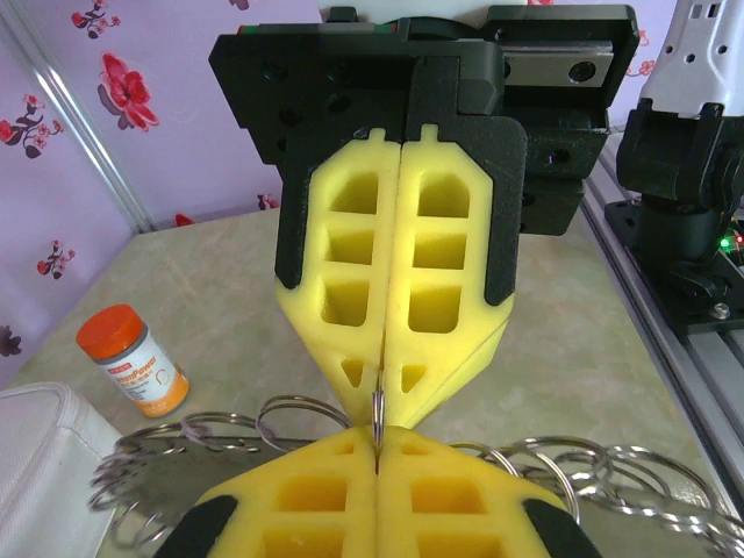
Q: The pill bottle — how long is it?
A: 4.5 in.
